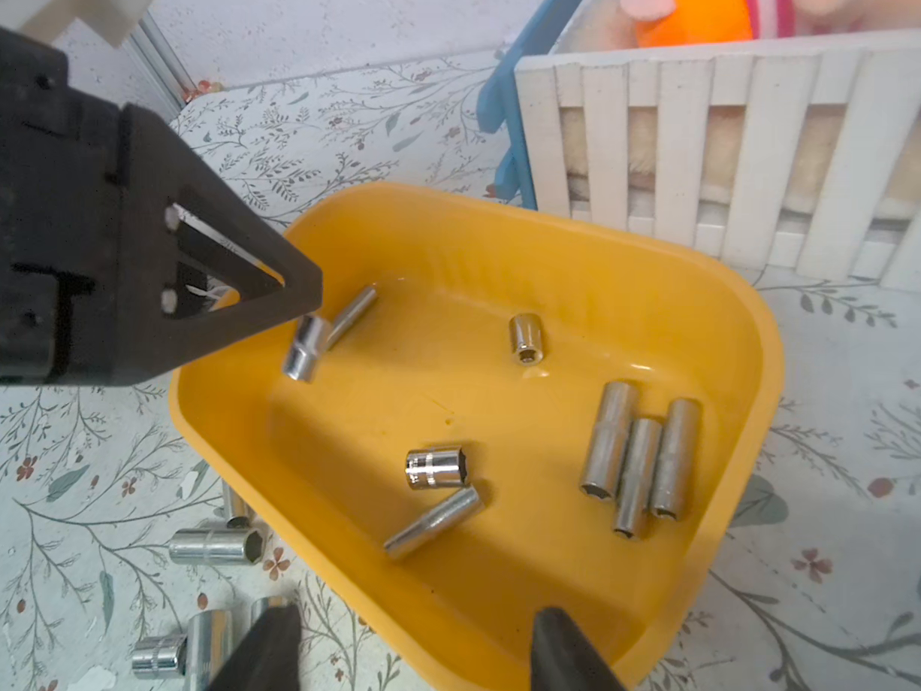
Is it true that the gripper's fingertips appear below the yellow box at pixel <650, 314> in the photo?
yes
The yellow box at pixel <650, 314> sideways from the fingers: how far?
10.2 cm to the right
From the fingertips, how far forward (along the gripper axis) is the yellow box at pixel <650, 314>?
14.0 cm
